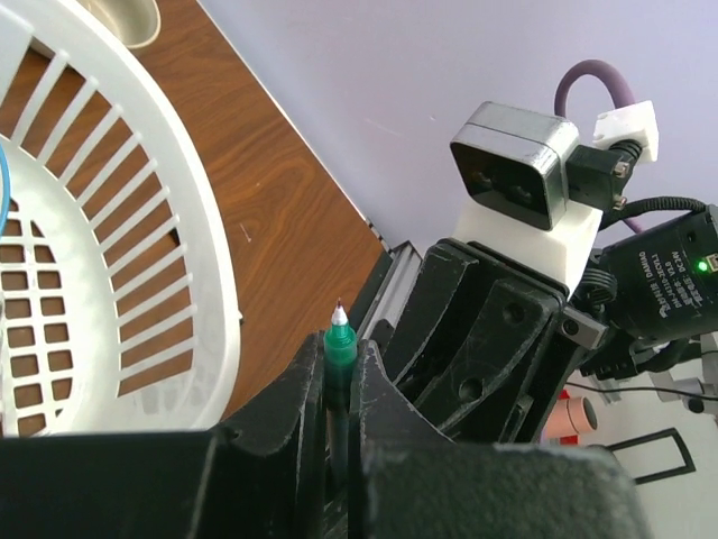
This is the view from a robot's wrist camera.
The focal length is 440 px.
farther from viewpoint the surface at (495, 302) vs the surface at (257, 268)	The surface at (257, 268).
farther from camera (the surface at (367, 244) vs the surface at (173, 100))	The surface at (367, 244).
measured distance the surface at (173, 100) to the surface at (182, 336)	29.0 centimeters.
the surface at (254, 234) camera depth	53.6 centimeters.
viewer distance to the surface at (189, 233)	29.8 centimeters.
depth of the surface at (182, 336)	41.1 centimeters.
